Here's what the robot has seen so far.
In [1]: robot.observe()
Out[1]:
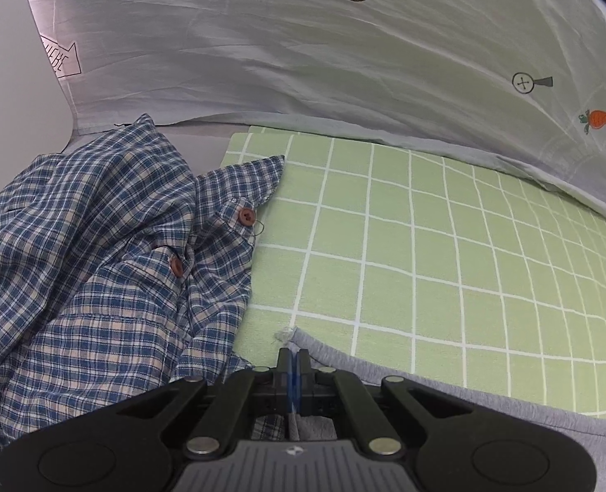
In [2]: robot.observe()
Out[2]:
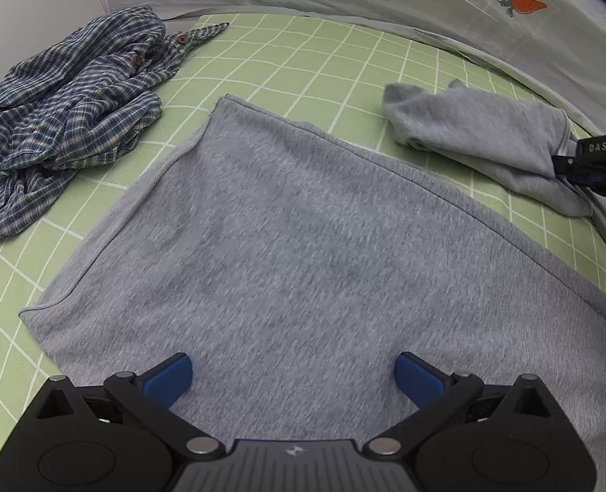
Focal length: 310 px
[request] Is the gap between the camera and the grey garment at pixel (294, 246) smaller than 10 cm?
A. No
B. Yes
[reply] A. No
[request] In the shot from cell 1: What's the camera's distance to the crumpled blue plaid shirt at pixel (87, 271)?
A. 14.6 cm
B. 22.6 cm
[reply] A. 14.6 cm
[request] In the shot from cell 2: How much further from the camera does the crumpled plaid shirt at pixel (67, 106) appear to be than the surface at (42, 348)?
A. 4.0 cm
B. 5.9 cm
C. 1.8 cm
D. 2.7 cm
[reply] B. 5.9 cm
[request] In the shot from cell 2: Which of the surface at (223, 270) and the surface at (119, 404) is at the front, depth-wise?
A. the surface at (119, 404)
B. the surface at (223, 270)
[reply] A. the surface at (119, 404)
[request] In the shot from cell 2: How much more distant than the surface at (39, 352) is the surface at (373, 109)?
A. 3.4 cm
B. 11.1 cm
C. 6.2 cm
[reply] B. 11.1 cm
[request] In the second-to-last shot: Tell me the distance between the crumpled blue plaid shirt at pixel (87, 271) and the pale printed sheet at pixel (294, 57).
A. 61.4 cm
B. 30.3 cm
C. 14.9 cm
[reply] B. 30.3 cm
